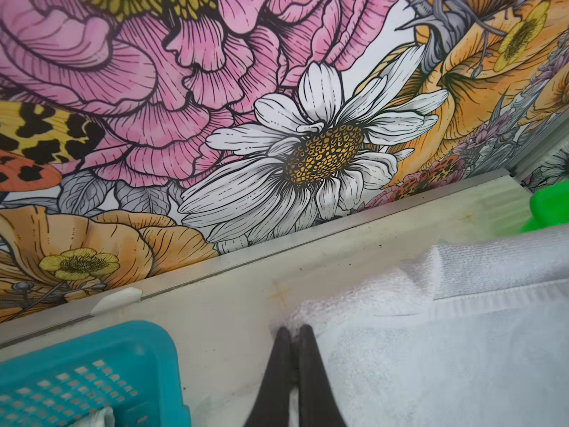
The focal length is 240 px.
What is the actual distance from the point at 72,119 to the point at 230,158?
11.4 centimetres

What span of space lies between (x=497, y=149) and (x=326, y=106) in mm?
465

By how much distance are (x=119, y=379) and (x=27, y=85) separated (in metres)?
0.206

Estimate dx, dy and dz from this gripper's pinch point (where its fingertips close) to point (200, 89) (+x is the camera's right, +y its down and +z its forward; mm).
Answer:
(-66, -135, 84)

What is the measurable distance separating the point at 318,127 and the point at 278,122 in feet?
0.155

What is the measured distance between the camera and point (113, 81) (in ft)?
0.515

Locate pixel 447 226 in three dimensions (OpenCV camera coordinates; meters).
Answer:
(0.289, 0.021, 0.410)

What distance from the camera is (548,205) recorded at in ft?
1.097

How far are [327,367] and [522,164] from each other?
707 mm

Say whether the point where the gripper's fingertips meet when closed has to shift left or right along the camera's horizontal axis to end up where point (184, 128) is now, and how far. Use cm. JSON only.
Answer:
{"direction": "left", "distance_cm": 8.5}

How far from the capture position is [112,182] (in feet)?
0.695

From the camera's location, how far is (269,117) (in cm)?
21.9

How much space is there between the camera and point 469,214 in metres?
0.434

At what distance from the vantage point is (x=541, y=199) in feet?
1.091

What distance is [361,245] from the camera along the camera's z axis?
370mm

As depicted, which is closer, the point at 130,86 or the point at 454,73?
the point at 130,86

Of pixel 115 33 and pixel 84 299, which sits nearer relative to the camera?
pixel 115 33

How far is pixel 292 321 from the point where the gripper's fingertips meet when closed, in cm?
0.8

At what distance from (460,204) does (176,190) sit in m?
0.491

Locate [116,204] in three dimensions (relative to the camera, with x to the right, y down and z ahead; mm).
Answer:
(-155, -8, 230)

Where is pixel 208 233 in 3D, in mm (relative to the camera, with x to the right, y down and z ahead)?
(-97, 23, 313)

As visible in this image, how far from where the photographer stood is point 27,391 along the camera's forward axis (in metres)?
0.176

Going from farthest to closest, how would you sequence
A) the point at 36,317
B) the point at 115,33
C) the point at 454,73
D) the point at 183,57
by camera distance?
1. the point at 36,317
2. the point at 454,73
3. the point at 183,57
4. the point at 115,33

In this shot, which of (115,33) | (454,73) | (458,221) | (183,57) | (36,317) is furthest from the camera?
(458,221)

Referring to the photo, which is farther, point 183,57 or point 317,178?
point 317,178

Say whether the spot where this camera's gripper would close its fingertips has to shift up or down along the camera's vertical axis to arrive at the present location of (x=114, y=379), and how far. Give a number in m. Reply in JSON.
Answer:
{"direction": "down", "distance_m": 0.076}

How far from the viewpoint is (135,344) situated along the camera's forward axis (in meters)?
0.182
